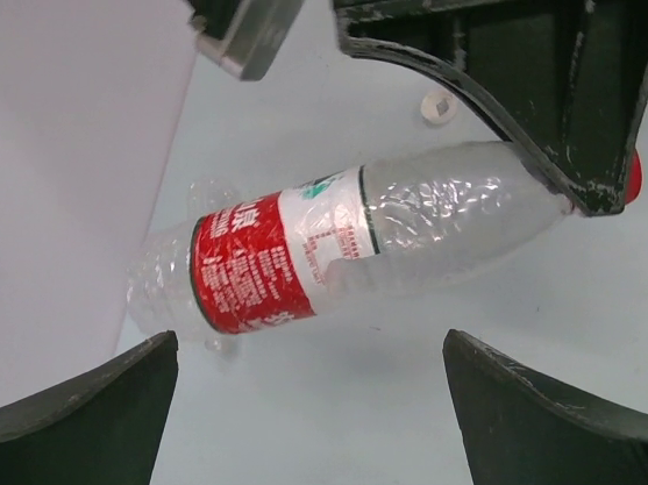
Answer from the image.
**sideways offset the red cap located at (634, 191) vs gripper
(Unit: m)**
Right: 0.122 m.

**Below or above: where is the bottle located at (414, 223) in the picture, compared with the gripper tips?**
Above.

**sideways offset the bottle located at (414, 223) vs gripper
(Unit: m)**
Right: 0.040 m.

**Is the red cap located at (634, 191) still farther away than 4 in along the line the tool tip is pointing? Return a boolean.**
False

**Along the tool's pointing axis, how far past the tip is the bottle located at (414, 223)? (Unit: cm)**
5.0 cm.

